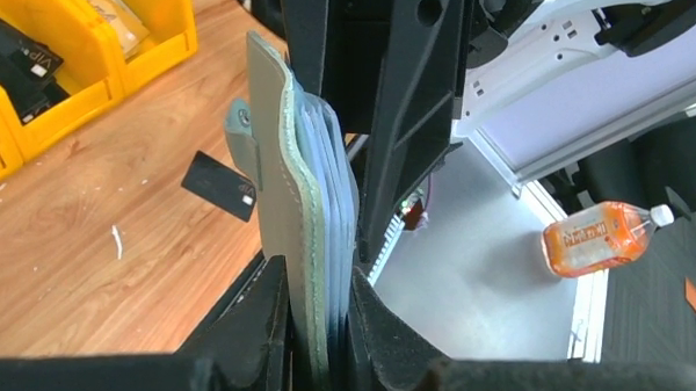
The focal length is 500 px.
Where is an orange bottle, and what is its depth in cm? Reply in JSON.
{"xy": [596, 240], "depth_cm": 82.3}
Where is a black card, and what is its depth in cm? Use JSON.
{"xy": [211, 180], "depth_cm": 55.9}
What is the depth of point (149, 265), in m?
0.481
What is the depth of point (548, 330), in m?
0.833
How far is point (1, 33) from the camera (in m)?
0.467
